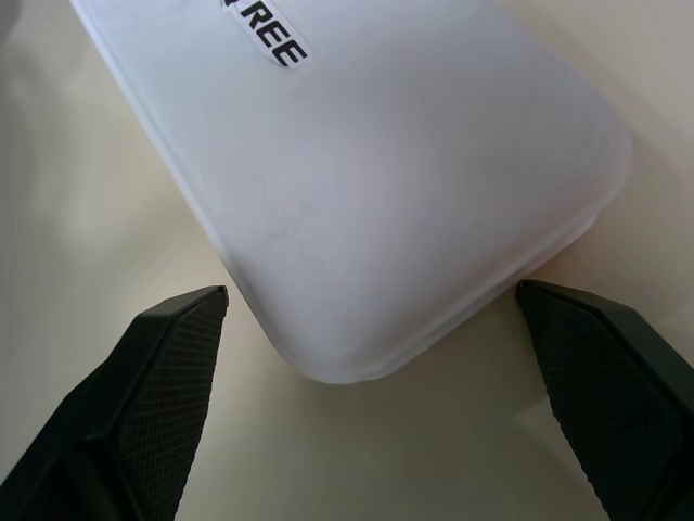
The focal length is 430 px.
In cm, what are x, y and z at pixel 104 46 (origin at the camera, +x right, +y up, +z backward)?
(-7.1, 6.4, -12.7)

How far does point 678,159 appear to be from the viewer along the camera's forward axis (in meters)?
0.10

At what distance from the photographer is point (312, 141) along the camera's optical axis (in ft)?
0.33

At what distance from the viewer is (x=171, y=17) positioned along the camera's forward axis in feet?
0.41

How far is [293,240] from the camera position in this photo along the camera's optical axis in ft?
0.30

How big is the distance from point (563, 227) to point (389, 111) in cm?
4.5

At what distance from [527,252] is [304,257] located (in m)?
0.04

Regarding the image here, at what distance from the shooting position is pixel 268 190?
0.10 metres

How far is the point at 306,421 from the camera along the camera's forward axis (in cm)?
9.5

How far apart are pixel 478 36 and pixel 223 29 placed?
0.07 m

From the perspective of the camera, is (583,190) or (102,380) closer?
(102,380)

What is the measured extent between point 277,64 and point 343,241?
53 mm

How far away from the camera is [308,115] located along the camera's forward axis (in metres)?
0.10

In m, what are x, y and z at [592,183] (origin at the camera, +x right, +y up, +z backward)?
(0.050, 0.015, -0.084)

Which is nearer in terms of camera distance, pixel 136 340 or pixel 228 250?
pixel 136 340

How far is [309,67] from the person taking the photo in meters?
0.11

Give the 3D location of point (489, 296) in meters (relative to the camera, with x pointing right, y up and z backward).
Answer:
(0.035, -0.009, -0.100)

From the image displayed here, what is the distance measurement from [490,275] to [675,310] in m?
0.04

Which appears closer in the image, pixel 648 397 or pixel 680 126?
pixel 648 397

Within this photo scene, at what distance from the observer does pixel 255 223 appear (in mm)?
96
